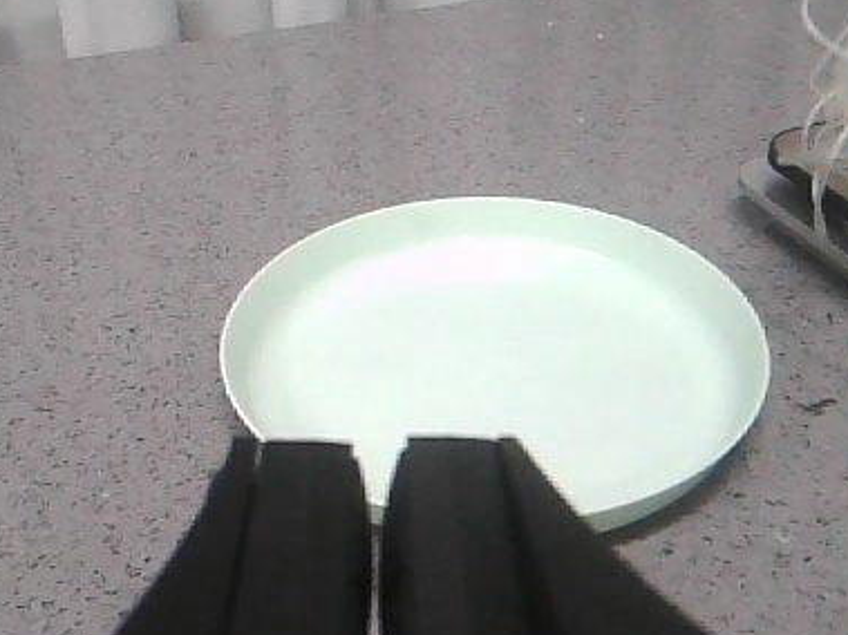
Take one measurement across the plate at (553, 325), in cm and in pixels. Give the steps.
True span ≈ 17.9 cm
Edges: (220, 346), (767, 373)
Span in the image = √((767 - 220)² + (373 - 346)²) = 548 px
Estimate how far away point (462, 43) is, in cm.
66.4
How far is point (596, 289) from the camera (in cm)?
41.9
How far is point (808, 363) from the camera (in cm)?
38.4
